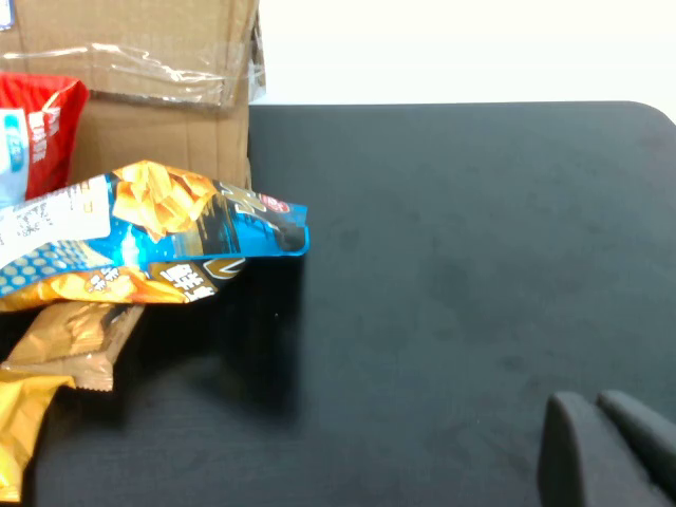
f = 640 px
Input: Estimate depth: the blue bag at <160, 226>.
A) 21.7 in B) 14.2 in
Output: B
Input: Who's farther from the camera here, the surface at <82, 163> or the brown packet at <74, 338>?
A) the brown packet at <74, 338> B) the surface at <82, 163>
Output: B
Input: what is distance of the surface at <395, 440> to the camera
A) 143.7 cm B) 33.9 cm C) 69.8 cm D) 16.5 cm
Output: B
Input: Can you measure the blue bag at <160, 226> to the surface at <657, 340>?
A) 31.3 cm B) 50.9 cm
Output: A
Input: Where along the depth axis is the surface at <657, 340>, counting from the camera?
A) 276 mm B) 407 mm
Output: B
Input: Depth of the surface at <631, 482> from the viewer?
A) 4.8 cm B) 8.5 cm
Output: B
